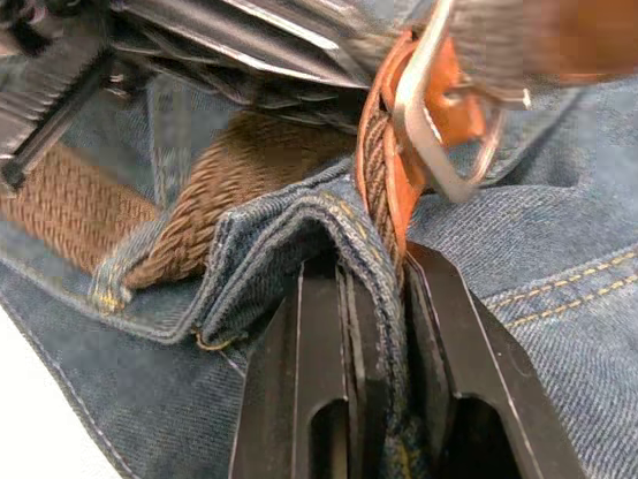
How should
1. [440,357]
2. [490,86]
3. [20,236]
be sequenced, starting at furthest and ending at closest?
[20,236] → [490,86] → [440,357]

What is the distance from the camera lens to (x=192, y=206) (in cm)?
11.2

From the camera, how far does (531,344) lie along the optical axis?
8.7cm

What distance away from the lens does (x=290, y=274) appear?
8.6 cm

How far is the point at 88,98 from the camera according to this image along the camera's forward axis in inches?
4.30

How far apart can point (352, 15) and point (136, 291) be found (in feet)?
0.28

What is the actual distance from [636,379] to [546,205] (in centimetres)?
4.2

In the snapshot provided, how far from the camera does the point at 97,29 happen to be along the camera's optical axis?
105 millimetres

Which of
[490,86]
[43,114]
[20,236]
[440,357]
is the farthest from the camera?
[20,236]

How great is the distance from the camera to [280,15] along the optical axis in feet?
0.30

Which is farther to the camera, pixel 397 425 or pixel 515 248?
pixel 515 248

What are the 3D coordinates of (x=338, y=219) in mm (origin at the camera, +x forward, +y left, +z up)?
(70, -3, 3)

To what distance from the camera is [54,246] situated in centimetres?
12.6

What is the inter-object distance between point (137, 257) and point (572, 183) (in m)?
0.11

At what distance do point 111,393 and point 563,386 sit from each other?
4.12 inches

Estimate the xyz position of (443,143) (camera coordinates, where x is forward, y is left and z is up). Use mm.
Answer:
(90, -25, 20)

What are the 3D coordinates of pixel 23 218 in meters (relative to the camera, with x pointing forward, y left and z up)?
(0.134, 0.086, 0.006)

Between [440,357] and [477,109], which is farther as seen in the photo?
[477,109]

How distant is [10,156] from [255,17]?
0.06 meters

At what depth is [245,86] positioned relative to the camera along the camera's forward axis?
0.10 metres

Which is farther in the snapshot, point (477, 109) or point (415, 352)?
point (477, 109)

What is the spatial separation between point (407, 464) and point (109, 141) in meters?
0.13

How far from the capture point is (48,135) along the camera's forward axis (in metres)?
0.10
